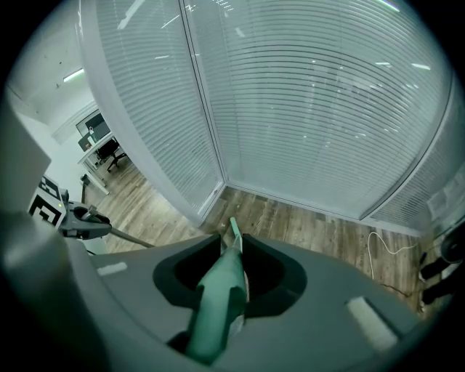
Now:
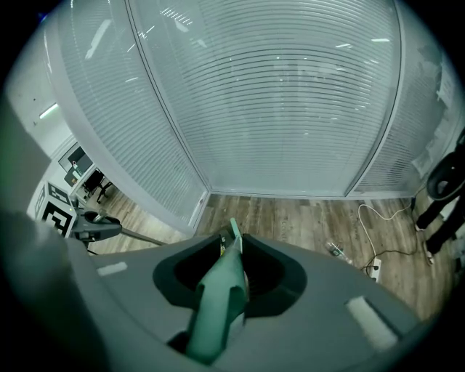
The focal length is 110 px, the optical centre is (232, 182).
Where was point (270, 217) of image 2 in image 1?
[284, 224]
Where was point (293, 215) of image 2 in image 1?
[307, 227]
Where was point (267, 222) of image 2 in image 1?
[279, 229]
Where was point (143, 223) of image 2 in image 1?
[149, 201]
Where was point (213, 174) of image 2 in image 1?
[234, 166]
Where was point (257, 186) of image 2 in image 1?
[277, 189]
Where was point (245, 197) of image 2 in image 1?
[262, 197]
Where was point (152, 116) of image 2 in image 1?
[184, 90]
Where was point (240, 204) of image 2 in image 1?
[255, 203]
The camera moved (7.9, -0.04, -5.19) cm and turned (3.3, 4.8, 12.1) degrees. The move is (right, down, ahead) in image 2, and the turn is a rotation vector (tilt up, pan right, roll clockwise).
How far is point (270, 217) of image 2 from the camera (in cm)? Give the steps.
In image 1: (284, 224)
Lens distortion: too large to triangulate
Estimated depth: about 79.2 cm
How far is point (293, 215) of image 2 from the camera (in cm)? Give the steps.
In image 1: (307, 227)
Lens distortion: too large to triangulate
Estimated depth: about 75.7 cm
